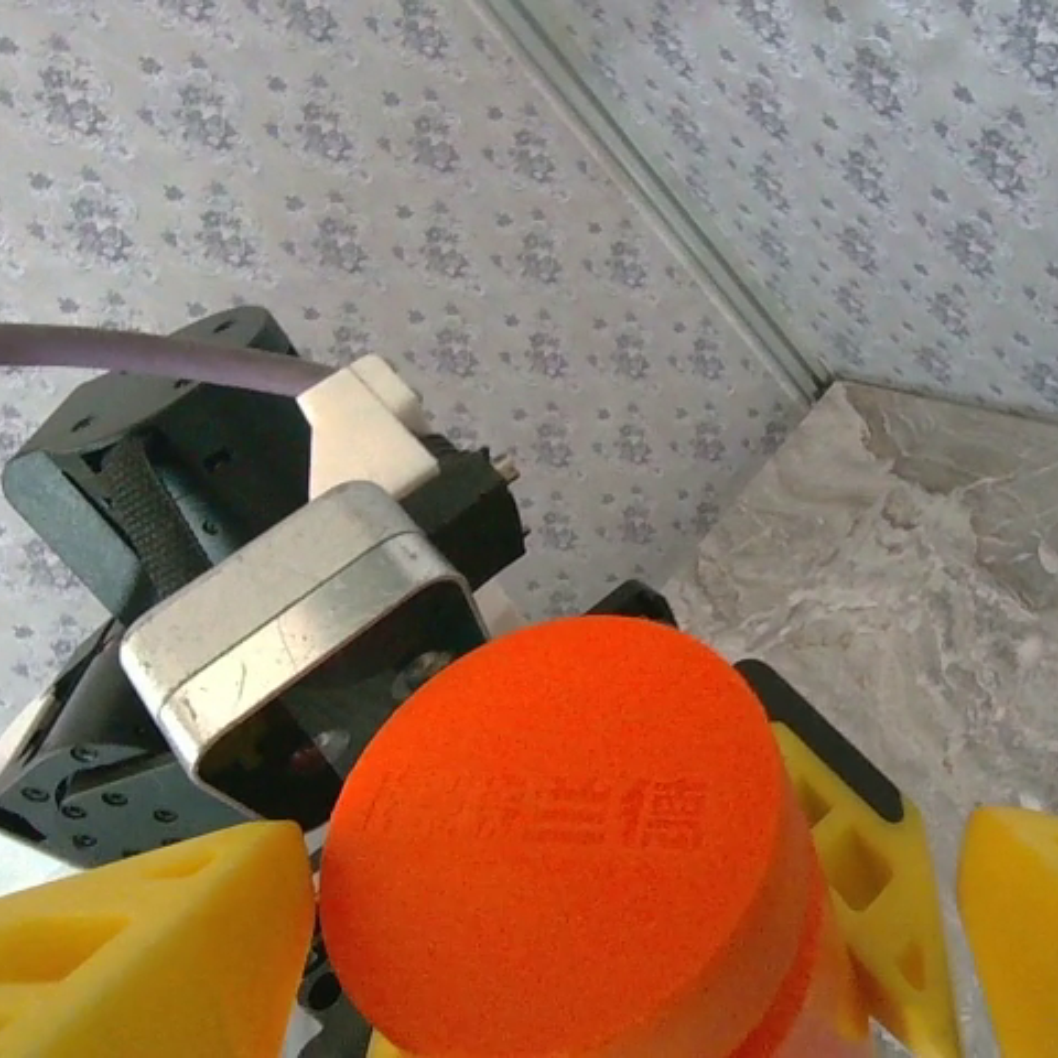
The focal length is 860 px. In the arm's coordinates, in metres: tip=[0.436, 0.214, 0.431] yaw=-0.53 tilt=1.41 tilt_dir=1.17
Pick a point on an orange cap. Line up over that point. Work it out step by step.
Orange cap: at (569, 865)
Where the gripper would land: (634, 855)
Offset right in the image ≈ 0.002 m
Offset up in the image ≈ -0.007 m
Image right, in the arm's axes = (cos(yaw), sin(yaw)) = (cos(-0.53), sin(-0.53)) = (0.863, -0.506)
Image up, in the arm's axes = (-sin(yaw), cos(yaw)) = (0.506, 0.863)
Move = offset right · image right + offset up · image up = 0.002 · (0.863, -0.506) + (-0.007) · (0.506, 0.863) = (-0.002, -0.007) m
Goal = tip + move = (0.436, 0.214) + (-0.002, -0.007) = (0.434, 0.207) m
Distance to move = √((-0.002)² + (-0.007)²) = 0.007 m
Already lined up (within 0.02 m)? 0.007 < 0.02, so yes
